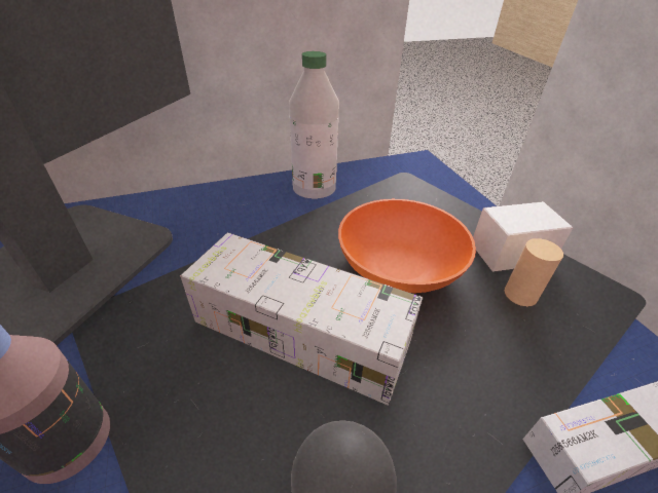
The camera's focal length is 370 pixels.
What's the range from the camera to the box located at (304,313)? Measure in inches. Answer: about 11.7 in
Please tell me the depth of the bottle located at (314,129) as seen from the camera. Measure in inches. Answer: about 18.9 in
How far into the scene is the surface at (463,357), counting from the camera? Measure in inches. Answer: about 13.6 in
